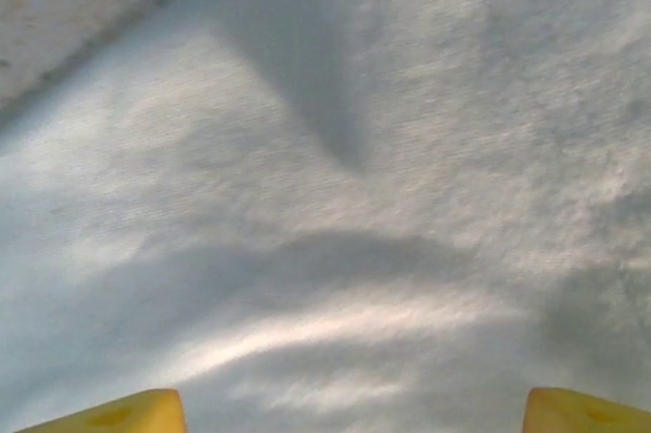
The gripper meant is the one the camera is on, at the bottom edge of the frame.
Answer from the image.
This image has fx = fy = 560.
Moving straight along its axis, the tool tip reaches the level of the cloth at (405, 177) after 3 cm.
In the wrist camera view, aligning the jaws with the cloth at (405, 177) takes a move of 1 cm right and 3 cm up.
